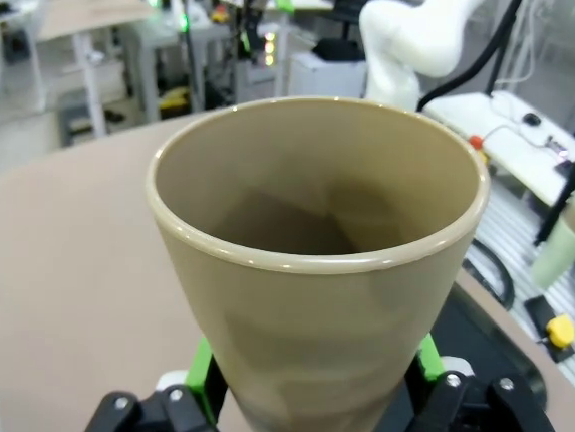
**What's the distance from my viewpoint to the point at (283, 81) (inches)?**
91.7 inches

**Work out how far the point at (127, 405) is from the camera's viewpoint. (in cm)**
8.6 centimeters

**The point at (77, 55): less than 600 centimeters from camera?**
yes

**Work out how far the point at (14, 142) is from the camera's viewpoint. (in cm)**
212.8 centimeters

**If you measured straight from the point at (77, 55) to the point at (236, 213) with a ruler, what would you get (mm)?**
4005 millimeters

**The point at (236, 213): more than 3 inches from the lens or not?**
yes

